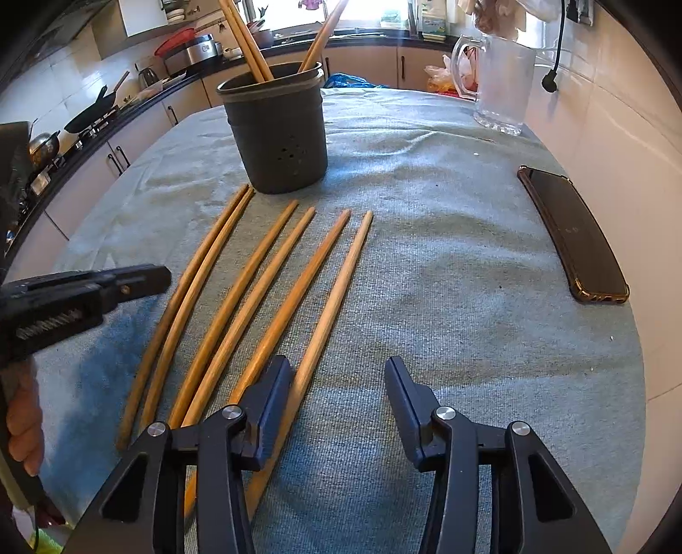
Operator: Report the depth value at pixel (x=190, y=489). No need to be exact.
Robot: Somewhere near 9 cm.
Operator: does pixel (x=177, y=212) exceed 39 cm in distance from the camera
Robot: no
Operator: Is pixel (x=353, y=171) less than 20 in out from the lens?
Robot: yes
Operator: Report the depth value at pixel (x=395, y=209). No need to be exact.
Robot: Maybe 18 cm.
